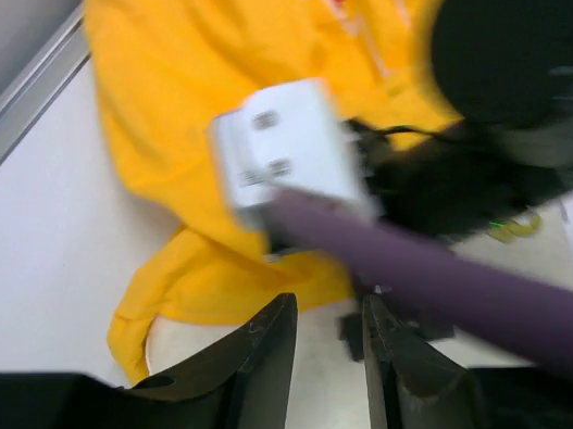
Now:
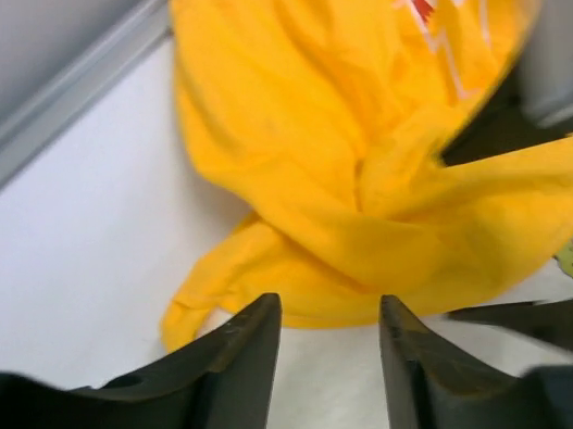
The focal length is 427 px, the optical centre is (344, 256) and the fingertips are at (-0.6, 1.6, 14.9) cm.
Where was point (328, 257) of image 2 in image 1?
[252, 254]
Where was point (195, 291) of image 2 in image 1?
[134, 303]
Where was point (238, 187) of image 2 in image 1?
[165, 198]
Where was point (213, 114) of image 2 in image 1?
[136, 129]
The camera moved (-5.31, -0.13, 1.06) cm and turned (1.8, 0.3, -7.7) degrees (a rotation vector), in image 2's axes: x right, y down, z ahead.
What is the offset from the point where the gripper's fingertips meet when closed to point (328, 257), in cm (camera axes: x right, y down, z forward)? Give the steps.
In image 1: (252, 254)
Lens distortion: small
Corrected for the turn = (252, 254) rotated by (-1.8, -0.3, 7.7) degrees = (250, 255)
Parallax in x = 250 - 328 = -78 px
Pixels from centre = 250 - 344 = -94 px
Depth = (focal length * move right - pixels from centre * move ahead) / parallax = (427 * (-5.31) - (-94) * 1.06) / (-78) = (-2267.37 - (-99.64)) / (-78) = -2167.73 / (-78) = 27.8 cm
Right of the camera = (x - centre x) * depth / focal length = (328 - 344) * 27.8 / 427 = -1.0 cm
Down from the camera = (y - centre y) * depth / focal length = (257 - 256) * 27.8 / 427 = 0.1 cm
Offset = (right, down, depth) - fingertips = (-1.0, 0.1, 27.8) - (-0.6, 1.6, 14.9) = (-0.4, -1.5, 12.9) cm
If I closed now, would that point be between the fingertips? no
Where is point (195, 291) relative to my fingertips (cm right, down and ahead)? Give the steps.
In image 1: (134, 303)
Lens distortion: small
Corrected for the turn = (134, 303) rotated by (-1.8, -0.3, 7.7) degrees = (125, 288)
Parallax in x = 125 - 195 = -70 px
Pixels from centre = 125 - 344 = -219 px
Depth = (focal length * move right - pixels from centre * move ahead) / parallax = (427 * (-5.31) - (-219) * 1.06) / (-70) = (-2267.37 - (-232.14)) / (-70) = -2035.23 / (-70) = 29.1 cm
Right of the camera = (x - centre x) * depth / focal length = (195 - 344) * 29.1 / 427 = -10.2 cm
Down from the camera = (y - centre y) * depth / focal length = (291 - 256) * 29.1 / 427 = 2.4 cm
Offset = (right, down, depth) - fingertips = (-10.2, 2.4, 29.1) - (-0.6, 1.6, 14.9) = (-9.6, 0.8, 14.2) cm
If I closed now, would that point be between the fingertips? no
